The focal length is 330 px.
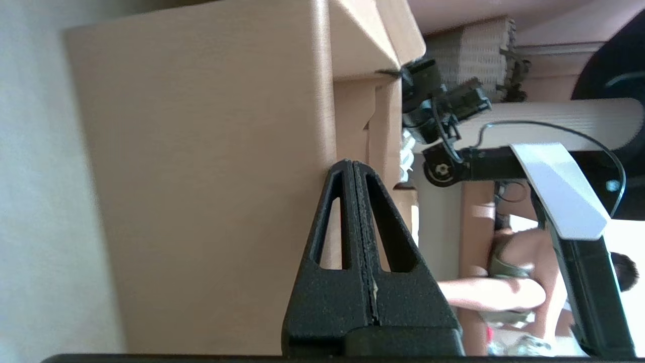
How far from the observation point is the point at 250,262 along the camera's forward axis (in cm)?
15.0

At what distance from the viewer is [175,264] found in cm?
16.4

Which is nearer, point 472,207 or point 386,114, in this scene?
point 386,114

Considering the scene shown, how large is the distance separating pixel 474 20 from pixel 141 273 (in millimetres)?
1278

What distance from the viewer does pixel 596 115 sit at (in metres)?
0.971

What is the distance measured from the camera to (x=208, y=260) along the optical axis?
15.8 centimetres

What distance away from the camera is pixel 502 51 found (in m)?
1.063

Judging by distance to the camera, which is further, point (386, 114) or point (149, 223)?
point (386, 114)

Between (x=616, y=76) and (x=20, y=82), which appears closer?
(x=20, y=82)

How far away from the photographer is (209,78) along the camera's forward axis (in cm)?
14.2

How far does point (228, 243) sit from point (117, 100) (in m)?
0.085

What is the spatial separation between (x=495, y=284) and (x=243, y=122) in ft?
4.291

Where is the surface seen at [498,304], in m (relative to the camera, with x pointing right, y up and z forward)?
(0.631, -0.425, 1.168)

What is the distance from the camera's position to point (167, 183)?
158 millimetres

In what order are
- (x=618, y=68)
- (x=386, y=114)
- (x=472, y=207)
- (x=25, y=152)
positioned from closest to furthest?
(x=25, y=152)
(x=386, y=114)
(x=618, y=68)
(x=472, y=207)

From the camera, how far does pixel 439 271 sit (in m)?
1.534

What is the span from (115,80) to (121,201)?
0.058 metres

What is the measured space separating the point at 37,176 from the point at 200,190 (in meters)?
0.065

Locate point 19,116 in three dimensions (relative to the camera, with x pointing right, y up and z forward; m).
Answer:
(-0.120, 0.028, 0.130)

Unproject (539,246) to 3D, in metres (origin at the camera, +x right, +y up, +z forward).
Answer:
(0.861, -0.239, 1.288)

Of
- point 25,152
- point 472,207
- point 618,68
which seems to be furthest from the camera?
point 472,207

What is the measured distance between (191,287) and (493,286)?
4.179ft

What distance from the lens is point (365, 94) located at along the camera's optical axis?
38.2cm
